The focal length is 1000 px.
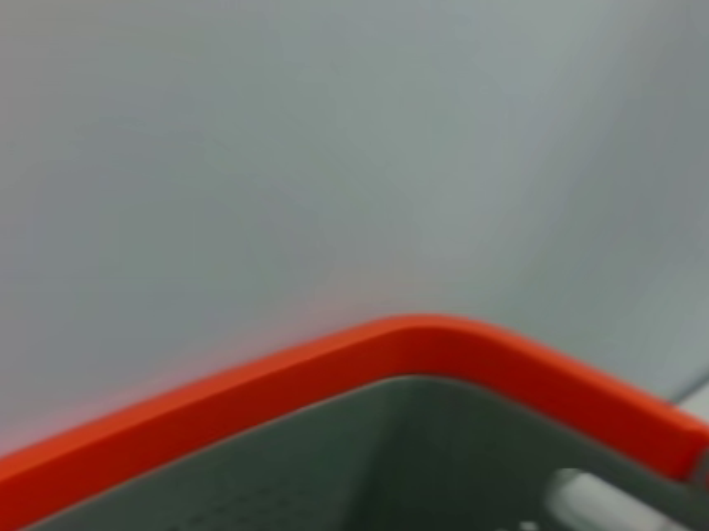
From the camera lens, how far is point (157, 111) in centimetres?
29.2

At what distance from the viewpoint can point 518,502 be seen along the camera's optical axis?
40.1 centimetres

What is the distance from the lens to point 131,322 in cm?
31.7

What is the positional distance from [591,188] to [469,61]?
0.14 m

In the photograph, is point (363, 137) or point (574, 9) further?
point (574, 9)

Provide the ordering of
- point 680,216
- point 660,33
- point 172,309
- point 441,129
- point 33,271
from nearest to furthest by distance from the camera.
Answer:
point 33,271 < point 172,309 < point 441,129 < point 660,33 < point 680,216

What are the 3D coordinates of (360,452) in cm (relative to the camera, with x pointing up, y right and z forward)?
(-7.7, 0.2, 41.0)

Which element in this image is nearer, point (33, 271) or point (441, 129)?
point (33, 271)

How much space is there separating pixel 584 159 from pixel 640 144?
52 mm

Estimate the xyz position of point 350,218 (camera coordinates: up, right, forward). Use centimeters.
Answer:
(1.8, -0.2, 37.5)

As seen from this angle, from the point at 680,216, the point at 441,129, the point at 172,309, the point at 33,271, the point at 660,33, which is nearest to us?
the point at 33,271

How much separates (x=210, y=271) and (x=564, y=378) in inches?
5.39

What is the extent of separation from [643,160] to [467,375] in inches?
7.56

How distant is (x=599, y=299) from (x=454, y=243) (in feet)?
0.52

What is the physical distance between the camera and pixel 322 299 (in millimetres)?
382

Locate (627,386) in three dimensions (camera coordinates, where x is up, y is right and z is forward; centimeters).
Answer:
(-4.4, 9.8, 36.9)

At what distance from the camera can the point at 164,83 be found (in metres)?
0.29

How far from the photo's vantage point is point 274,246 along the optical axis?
35.1 centimetres

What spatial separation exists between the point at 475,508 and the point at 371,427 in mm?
55

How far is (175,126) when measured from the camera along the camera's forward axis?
0.30 m

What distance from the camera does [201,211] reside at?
320 millimetres

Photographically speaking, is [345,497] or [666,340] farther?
[666,340]

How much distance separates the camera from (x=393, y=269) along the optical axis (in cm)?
40.7
